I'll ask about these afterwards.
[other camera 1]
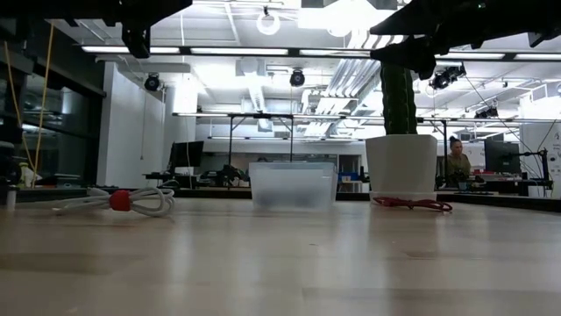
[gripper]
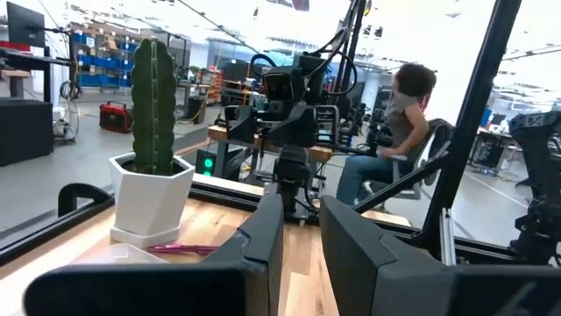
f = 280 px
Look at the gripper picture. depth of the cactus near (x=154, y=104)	19 inches.
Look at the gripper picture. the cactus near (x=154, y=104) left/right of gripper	Left.
